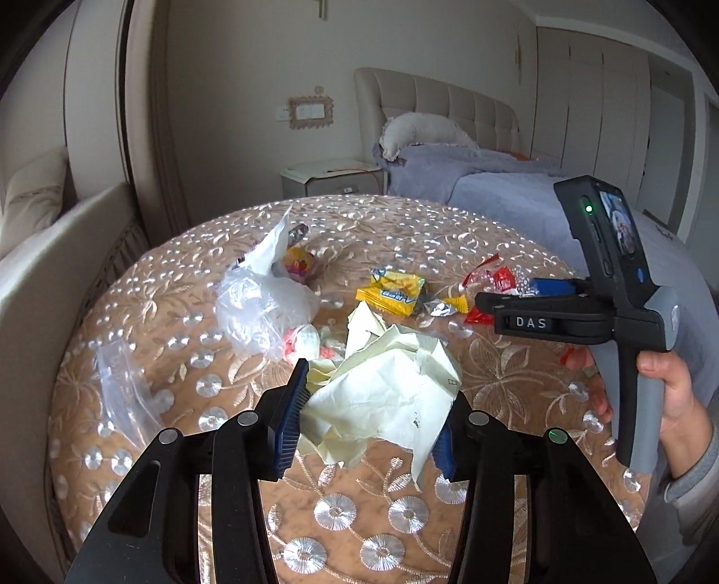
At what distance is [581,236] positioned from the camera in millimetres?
128

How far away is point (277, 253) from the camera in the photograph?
250 mm

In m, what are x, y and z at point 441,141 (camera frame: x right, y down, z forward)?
(0.493, -0.983, 1.457)

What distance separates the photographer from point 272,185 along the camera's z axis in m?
1.419

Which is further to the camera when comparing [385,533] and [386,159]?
[386,159]

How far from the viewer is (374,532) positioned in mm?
119

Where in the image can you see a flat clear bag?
(121, 386)

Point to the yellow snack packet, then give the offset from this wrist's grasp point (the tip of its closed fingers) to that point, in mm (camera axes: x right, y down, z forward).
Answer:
(390, 294), offset (27, -41, 117)

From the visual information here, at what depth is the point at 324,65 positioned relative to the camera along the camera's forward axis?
1.140 m

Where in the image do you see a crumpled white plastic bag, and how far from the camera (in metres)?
(261,306), 0.175 metres

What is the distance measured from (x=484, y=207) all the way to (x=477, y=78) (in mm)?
1767

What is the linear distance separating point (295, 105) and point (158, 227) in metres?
0.997

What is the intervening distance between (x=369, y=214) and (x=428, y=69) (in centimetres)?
183.1

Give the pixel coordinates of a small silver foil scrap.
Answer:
[438, 308]

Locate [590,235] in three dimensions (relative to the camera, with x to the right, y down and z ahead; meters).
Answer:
(0.139, -0.039, 0.121)

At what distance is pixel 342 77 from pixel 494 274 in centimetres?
163.6

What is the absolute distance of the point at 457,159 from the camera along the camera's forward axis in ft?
4.066

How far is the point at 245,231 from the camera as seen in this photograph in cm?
44.4

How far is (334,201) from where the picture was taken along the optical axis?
564 mm

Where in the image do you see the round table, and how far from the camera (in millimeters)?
(517,251), 395 millimeters

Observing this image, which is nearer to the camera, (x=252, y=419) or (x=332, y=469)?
(x=252, y=419)

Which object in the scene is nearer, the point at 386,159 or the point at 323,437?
the point at 323,437
